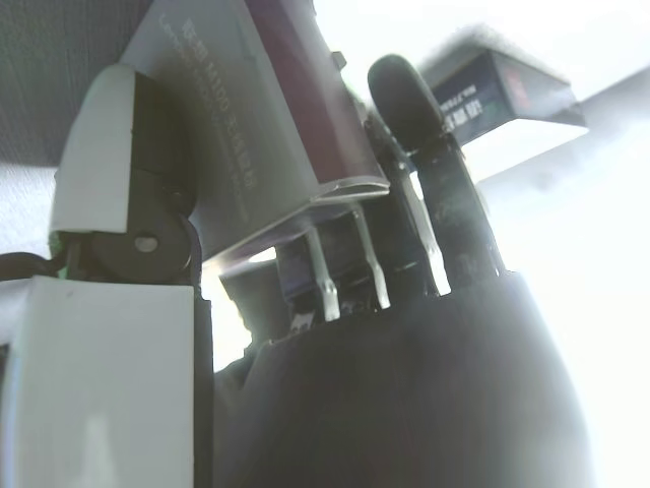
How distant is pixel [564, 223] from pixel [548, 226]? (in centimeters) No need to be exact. 2 centimeters or so.
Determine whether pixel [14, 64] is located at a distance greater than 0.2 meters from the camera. nope
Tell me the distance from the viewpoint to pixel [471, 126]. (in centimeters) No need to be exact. Maybe 19 centimeters.
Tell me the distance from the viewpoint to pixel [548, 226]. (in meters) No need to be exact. Somewhere near 0.51 meters.
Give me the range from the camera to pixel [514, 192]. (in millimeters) Roughly 518 millimeters from the viewpoint.
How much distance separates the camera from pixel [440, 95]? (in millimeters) Roughly 194 millimeters from the viewpoint.
